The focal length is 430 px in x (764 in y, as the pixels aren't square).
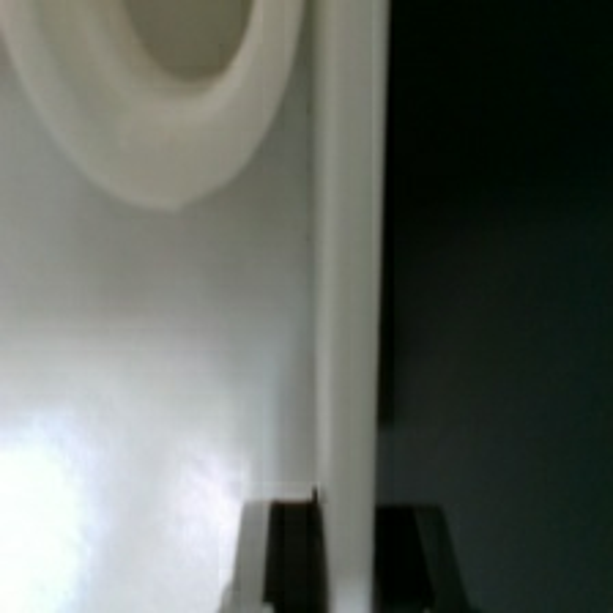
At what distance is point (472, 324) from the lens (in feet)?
0.356

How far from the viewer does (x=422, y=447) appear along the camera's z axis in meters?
0.115

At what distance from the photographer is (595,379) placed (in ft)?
0.375

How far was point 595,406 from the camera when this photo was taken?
0.116m

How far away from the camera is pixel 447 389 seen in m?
0.112
